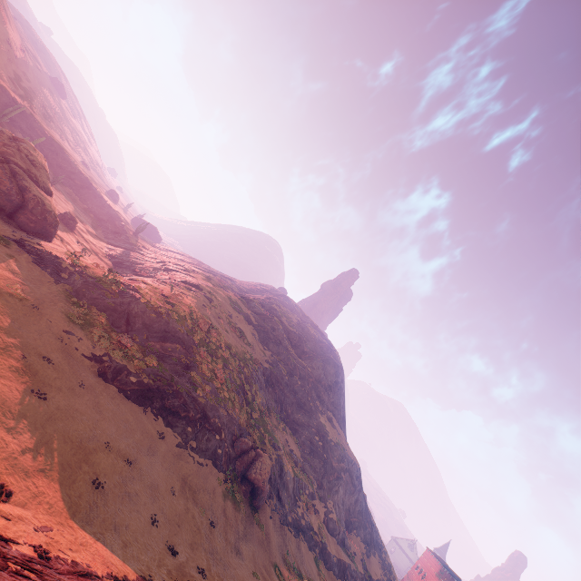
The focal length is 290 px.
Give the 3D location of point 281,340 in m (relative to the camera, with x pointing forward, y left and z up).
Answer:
(54.94, 1.63, -9.53)

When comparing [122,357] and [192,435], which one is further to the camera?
[192,435]

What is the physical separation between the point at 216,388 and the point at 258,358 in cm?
1628

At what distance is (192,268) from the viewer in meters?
59.8

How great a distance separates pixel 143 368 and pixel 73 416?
751 centimetres

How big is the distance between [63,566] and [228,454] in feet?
58.6

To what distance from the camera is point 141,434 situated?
18.7 m

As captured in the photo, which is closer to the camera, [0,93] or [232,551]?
[232,551]

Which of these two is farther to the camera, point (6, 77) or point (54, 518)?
point (6, 77)

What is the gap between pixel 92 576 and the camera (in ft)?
29.3

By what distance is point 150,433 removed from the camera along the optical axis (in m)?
19.6

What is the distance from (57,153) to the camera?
59.0 metres

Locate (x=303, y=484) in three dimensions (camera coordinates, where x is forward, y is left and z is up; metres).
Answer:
(35.53, -1.61, -23.71)

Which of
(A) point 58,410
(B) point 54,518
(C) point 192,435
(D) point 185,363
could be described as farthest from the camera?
(D) point 185,363

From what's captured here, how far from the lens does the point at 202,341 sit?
100 ft

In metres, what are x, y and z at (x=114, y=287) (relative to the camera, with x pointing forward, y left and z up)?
(25.14, 15.20, 0.27)

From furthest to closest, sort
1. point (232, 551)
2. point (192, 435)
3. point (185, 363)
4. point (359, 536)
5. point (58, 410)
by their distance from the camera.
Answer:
point (359, 536)
point (185, 363)
point (192, 435)
point (232, 551)
point (58, 410)

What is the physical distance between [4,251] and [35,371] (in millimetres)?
10041

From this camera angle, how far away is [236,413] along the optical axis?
2869 centimetres

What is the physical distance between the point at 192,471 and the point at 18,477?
1255 cm

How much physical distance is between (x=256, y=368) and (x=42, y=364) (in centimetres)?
2745

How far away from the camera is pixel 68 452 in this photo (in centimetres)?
1277

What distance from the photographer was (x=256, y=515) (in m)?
24.4
